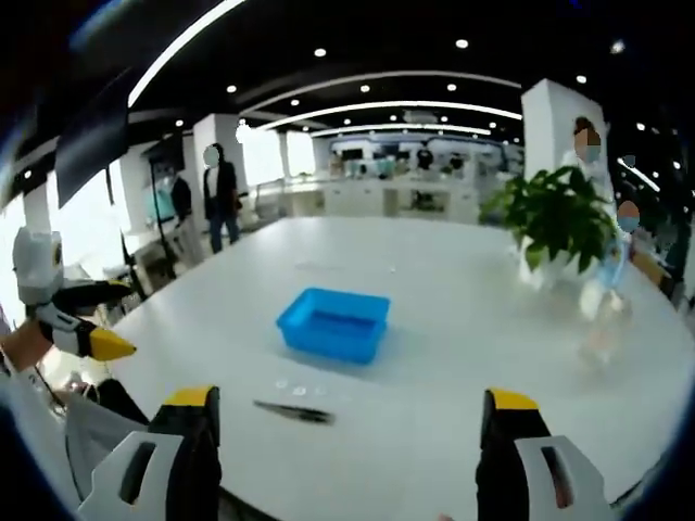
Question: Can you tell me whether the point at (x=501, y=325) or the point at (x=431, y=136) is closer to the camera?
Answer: Comparing how far the point at (x=501, y=325) and the point at (x=431, y=136) are from the camera, the nearer is the point at (x=501, y=325).

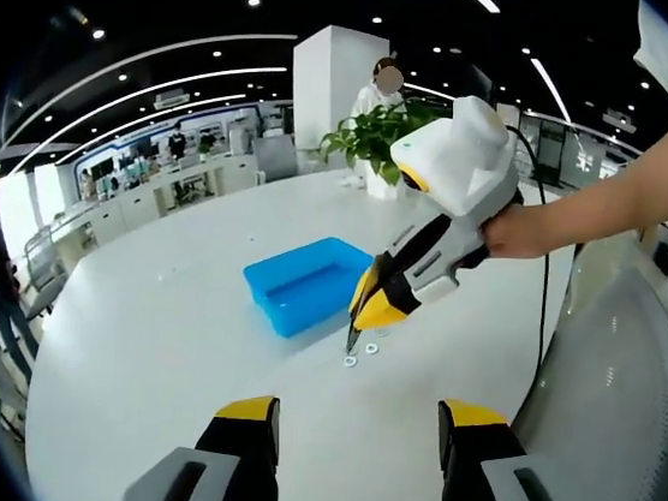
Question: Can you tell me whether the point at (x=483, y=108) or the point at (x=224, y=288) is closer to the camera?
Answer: Comparing how far the point at (x=483, y=108) and the point at (x=224, y=288) are from the camera, the nearer is the point at (x=483, y=108).

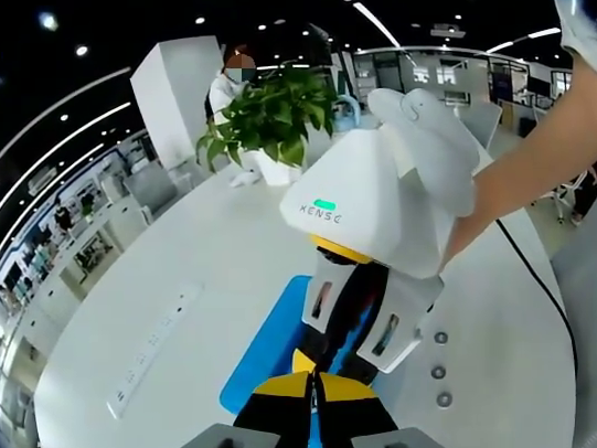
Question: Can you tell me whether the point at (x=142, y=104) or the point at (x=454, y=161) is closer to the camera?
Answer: Comparing how far the point at (x=142, y=104) and the point at (x=454, y=161) are from the camera, the nearer is the point at (x=454, y=161).

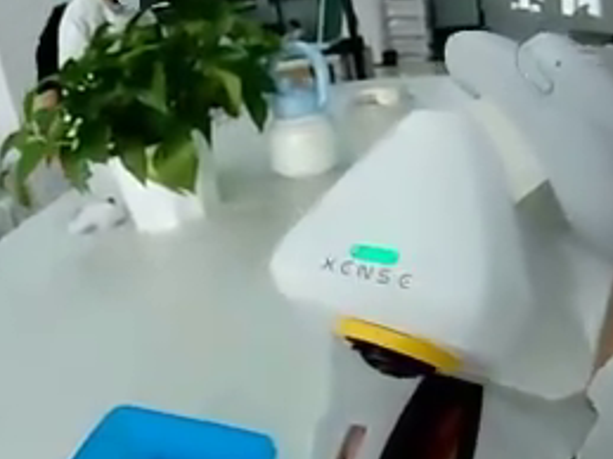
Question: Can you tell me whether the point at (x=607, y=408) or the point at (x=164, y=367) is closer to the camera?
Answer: Comparing how far the point at (x=607, y=408) and the point at (x=164, y=367) are from the camera, the nearer is the point at (x=607, y=408).

